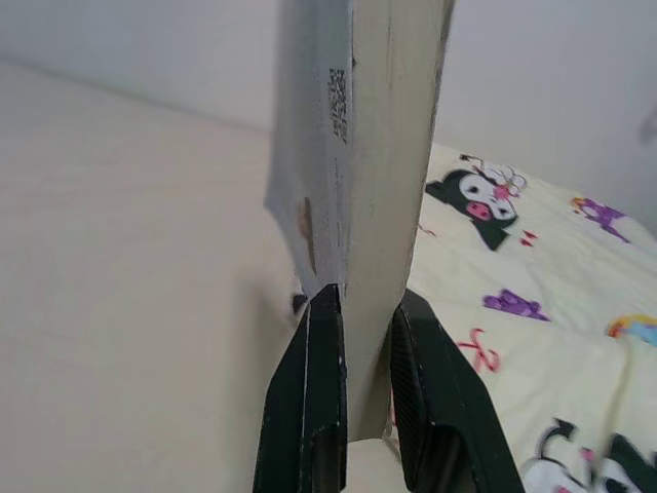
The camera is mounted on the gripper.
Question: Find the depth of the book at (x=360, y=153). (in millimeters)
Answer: 75 mm

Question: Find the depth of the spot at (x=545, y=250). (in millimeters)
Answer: 727 mm

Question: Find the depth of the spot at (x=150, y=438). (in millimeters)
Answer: 396 mm

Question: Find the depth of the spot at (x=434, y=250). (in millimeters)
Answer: 651 mm

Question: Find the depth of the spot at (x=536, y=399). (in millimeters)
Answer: 398 mm

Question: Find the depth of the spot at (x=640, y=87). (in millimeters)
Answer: 831 mm

